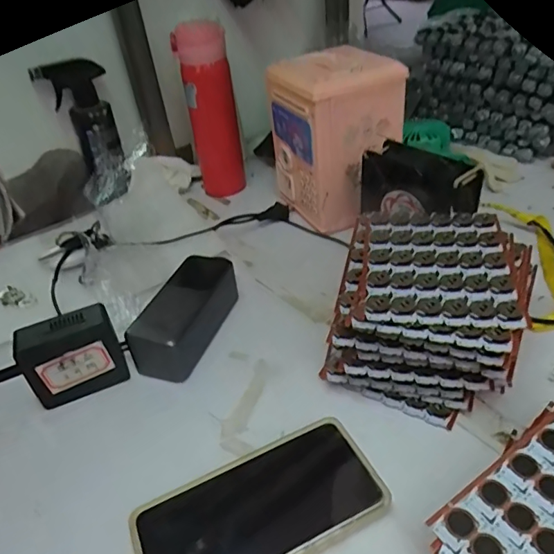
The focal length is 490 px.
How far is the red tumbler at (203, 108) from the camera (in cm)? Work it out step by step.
Edges: (194, 20), (222, 197)
Actual span ≈ 25.3 cm
Span in the image = sqrt((222 - 194)^2 + (197 - 20)^2) = 179 px
Distance = focal length * actual span / span in the image = 490 * 25.3 / 179 = 69.3 cm
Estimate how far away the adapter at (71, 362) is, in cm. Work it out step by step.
Edges: (21, 373), (117, 337)
Actual span ≈ 8.9 cm
Span in the image = sqrt((117 - 21)^2 + (373 - 337)^2) = 103 px
Distance = focal length * actual span / span in the image = 490 * 8.9 / 103 = 42.3 cm
